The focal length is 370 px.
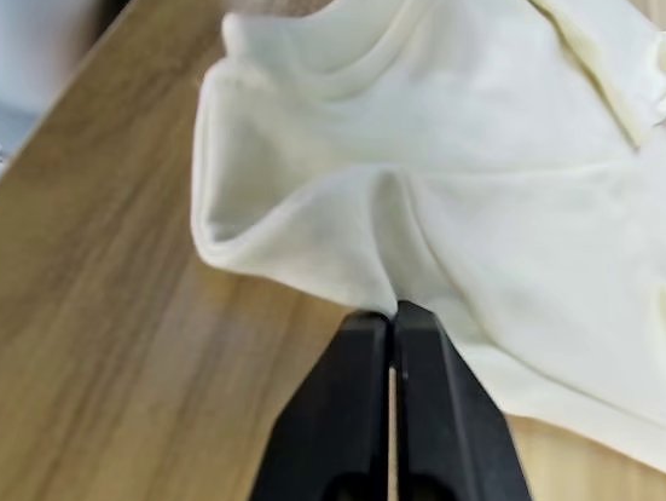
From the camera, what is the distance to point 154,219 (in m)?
0.10

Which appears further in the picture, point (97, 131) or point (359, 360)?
point (97, 131)

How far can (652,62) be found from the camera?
0.23 meters

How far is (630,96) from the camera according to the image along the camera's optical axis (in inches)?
8.00

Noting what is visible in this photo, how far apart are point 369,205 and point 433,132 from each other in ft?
0.16

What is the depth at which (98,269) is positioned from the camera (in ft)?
0.29

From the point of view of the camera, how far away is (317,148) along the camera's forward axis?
0.10m

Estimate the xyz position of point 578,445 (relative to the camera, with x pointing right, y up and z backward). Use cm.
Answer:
(8.8, -7.0, -12.0)

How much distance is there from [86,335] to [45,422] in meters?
0.02

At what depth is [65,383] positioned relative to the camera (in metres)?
0.08

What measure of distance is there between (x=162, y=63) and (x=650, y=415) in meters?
0.21

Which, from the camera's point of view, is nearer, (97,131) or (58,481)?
(58,481)

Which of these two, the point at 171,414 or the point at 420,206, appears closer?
the point at 171,414

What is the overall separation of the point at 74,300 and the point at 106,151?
0.04 meters

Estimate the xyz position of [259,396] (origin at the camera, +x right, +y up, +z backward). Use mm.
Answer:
(-18, -36, -90)

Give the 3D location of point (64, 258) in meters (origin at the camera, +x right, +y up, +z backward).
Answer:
(-0.060, -0.002, -0.087)

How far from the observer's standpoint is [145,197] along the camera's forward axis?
3.83 inches

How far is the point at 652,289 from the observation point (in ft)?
0.51

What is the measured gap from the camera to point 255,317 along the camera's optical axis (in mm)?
93
